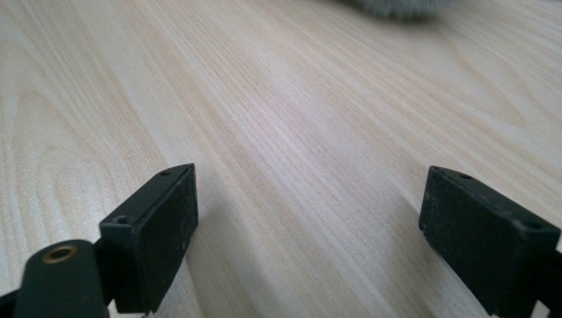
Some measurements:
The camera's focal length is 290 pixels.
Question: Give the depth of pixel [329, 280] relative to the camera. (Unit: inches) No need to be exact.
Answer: approximately 4 in

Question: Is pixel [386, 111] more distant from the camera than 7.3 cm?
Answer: yes

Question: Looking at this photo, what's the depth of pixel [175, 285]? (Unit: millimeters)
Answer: approximately 93 mm

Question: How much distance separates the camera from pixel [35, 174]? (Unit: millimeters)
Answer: approximately 113 mm

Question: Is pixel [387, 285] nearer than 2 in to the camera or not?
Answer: no

